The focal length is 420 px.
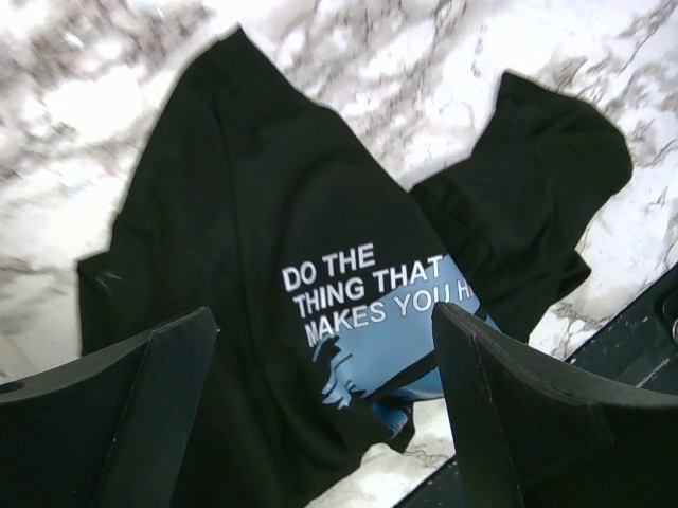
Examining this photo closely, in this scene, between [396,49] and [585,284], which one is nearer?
[396,49]

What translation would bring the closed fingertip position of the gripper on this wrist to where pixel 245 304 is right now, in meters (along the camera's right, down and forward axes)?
(-0.049, 0.007, 0.091)

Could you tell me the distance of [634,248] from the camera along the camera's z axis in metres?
0.375

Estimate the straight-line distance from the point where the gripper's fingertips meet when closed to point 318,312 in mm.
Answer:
98

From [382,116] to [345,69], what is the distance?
0.044 meters

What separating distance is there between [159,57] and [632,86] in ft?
1.305

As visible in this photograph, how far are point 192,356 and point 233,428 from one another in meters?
0.138

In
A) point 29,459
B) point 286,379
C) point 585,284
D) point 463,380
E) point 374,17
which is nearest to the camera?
point 29,459

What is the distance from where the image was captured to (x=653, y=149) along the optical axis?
1.241 feet

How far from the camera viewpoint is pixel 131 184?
0.263m

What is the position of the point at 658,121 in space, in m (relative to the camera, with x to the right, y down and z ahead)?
(0.291, -0.128, 0.379)

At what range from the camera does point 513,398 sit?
8.2 centimetres

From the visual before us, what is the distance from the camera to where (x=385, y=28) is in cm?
31.3

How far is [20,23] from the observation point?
0.255 meters

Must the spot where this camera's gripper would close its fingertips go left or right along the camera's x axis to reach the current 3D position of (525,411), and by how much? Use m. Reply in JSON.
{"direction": "right", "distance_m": 0.041}

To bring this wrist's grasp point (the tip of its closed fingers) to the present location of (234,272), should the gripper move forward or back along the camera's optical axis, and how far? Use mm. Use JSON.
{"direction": "forward", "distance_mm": 92}

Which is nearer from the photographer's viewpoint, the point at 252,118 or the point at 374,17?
the point at 252,118

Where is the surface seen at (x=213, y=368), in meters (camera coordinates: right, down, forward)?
(-0.075, 0.064, 0.241)

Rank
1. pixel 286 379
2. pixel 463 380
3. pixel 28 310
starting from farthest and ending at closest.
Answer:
1. pixel 28 310
2. pixel 286 379
3. pixel 463 380

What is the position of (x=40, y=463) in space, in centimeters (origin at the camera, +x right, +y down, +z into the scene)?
(-4.6, 3.1, 6.3)

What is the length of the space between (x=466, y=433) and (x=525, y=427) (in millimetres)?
39

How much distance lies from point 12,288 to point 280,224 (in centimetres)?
17.4

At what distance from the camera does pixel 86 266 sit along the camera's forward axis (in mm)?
258

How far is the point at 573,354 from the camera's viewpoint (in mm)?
361

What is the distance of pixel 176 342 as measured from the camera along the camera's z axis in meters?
0.114

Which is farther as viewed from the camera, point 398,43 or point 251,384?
point 398,43

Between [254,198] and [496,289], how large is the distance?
0.175 metres
